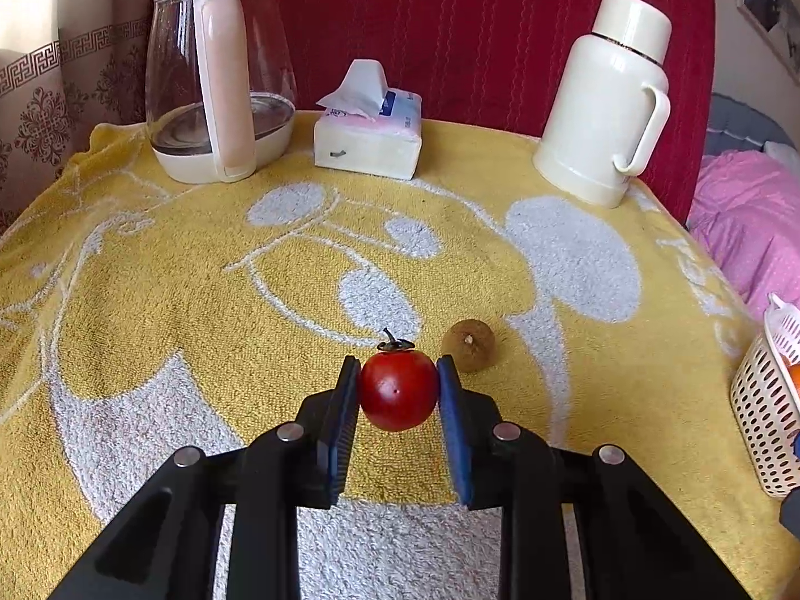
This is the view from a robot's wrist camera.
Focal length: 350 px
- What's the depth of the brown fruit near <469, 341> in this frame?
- 16.1 cm
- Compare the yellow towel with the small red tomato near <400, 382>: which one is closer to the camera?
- The small red tomato
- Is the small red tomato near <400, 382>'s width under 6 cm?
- Yep
